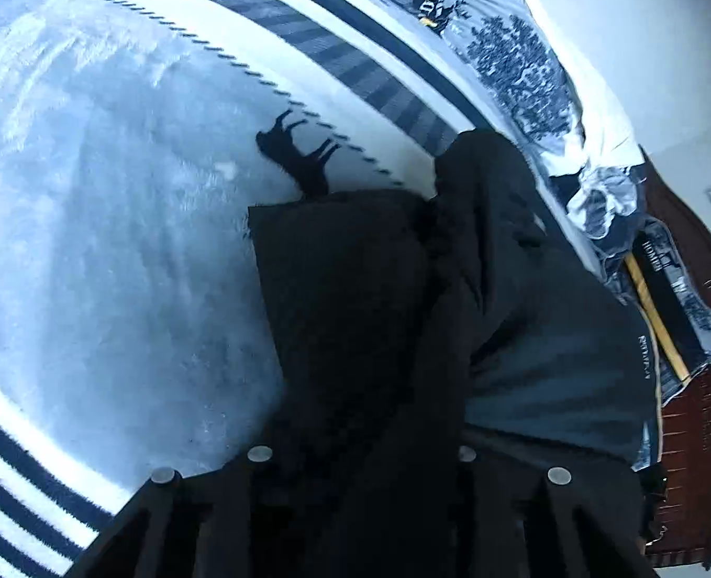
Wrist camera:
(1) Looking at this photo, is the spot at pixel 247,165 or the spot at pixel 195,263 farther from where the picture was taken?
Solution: the spot at pixel 247,165
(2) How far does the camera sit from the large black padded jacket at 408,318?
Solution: 13 centimetres
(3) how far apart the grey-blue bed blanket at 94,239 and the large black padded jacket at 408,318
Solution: 14 centimetres
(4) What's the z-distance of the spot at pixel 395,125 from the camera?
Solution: 26 centimetres
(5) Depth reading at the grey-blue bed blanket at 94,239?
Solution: 10 centimetres
